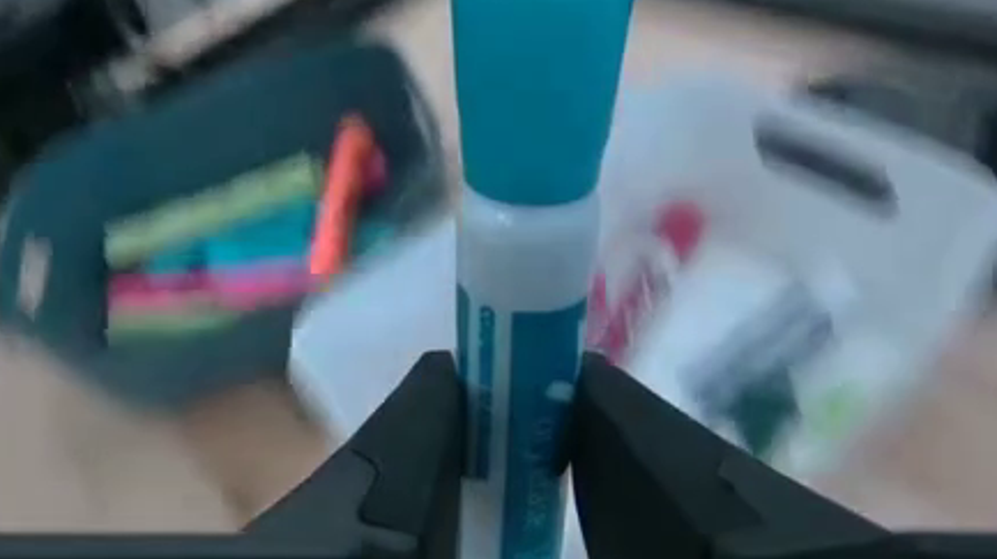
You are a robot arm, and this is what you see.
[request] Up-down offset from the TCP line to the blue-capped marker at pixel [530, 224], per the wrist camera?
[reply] up: 3.1 centimetres
